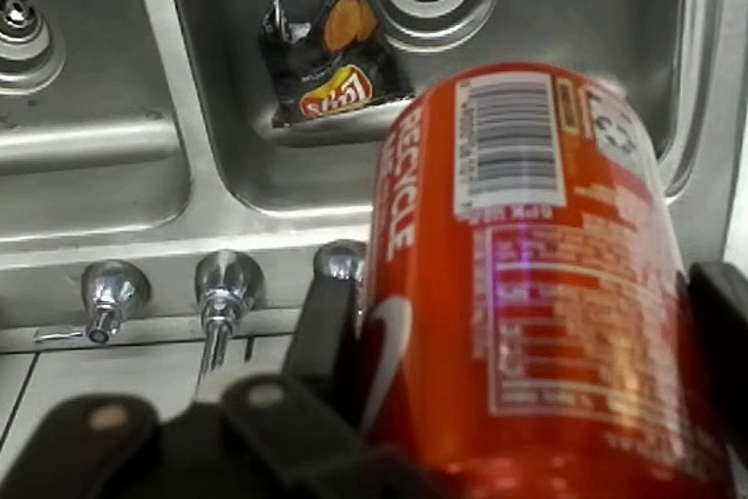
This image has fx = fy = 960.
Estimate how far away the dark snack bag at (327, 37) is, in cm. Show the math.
Actual span ≈ 9.9 cm
Edges: (261, 54), (377, 26)
Apparent span = √((377 - 261)² + (54 - 26)²) = 119 px
Distance from the camera = focal length × actual span / apparent span = 960 × 9.9 / 119 = 79.9 cm
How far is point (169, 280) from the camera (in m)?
0.84
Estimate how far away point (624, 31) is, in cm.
80.2
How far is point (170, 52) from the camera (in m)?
0.71
